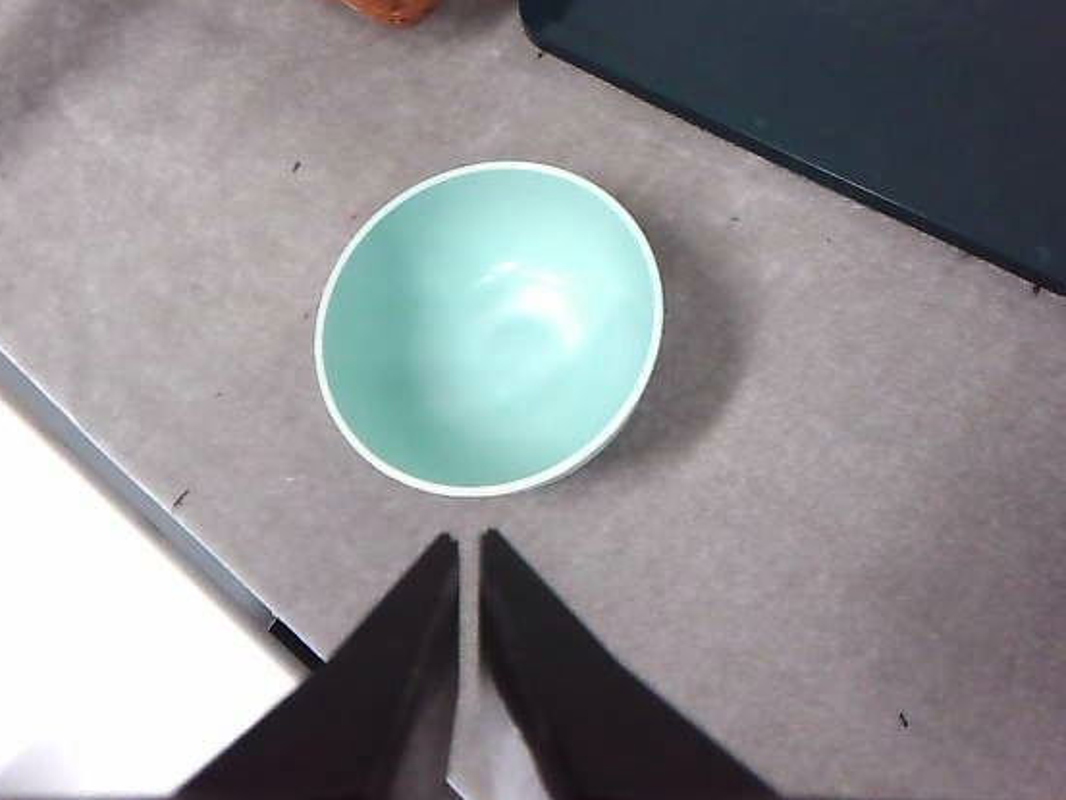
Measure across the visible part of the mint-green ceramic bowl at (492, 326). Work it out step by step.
Actual span: about 11.7 cm
Edges: (489, 162), (489, 496)
Apparent span = 496 - 162 = 334 px
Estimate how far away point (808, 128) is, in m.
0.335
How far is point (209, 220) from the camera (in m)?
0.409
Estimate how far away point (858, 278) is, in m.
0.315
